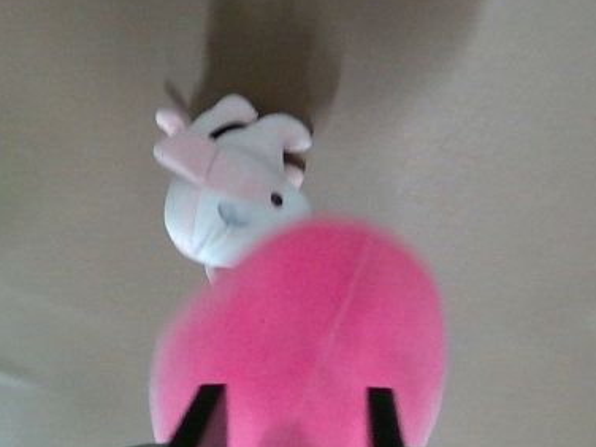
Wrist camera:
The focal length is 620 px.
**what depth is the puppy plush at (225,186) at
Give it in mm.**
approx. 478 millimeters

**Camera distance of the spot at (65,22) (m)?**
approx. 0.553 meters

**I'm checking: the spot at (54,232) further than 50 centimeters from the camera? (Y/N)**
Y

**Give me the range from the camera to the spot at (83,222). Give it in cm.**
approx. 71.1 centimeters

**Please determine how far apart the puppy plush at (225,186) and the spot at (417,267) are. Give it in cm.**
approx. 25.9 centimeters

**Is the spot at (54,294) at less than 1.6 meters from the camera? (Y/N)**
Y

